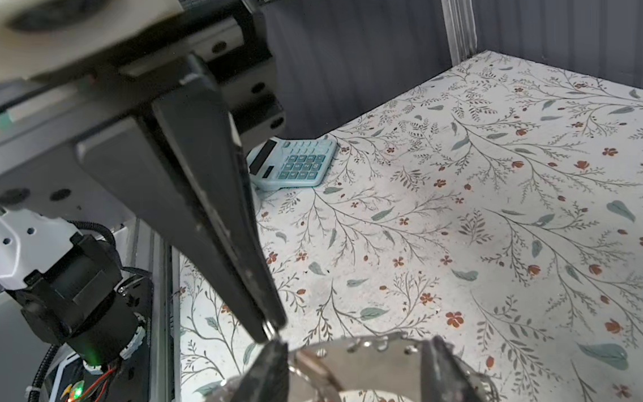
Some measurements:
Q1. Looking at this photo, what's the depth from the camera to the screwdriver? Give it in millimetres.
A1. not in view

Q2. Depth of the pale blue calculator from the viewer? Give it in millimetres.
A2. 667mm

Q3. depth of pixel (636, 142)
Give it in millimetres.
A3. 438mm

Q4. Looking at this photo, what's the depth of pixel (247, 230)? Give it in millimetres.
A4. 128mm

